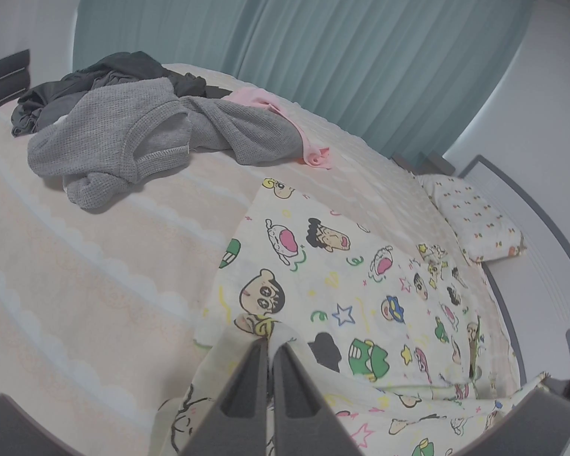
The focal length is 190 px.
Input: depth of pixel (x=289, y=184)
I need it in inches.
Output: 12.5 inches
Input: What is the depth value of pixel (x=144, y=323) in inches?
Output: 4.2 inches
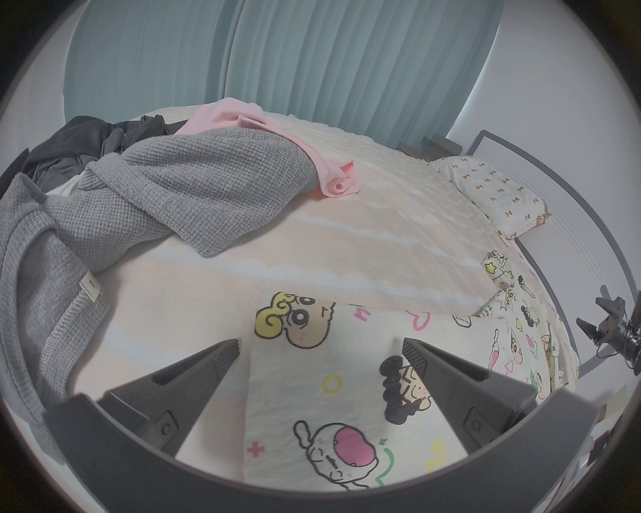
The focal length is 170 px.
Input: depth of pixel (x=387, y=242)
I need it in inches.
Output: 7.6 inches
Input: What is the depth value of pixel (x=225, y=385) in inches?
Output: 2.9 inches
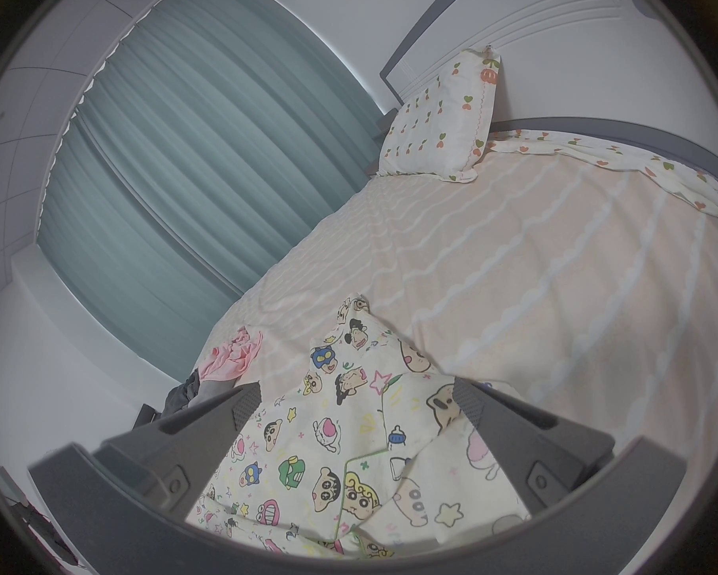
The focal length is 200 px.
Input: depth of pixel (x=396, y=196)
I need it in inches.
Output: 24.3 inches
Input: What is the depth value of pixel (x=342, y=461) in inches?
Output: 7.4 inches
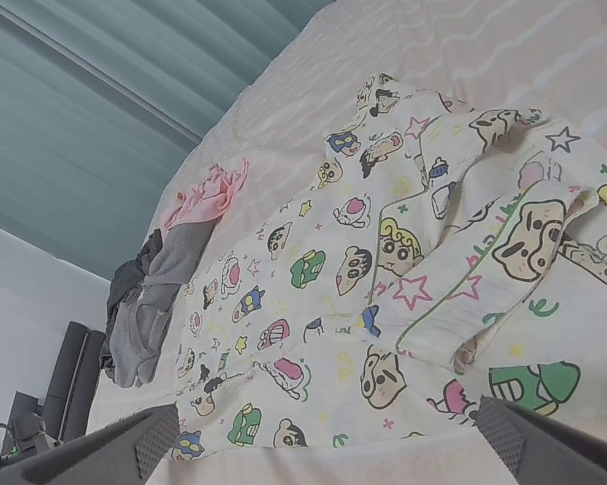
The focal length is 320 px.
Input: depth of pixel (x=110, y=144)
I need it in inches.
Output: 63.7 inches
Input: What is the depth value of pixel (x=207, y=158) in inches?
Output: 44.8 inches
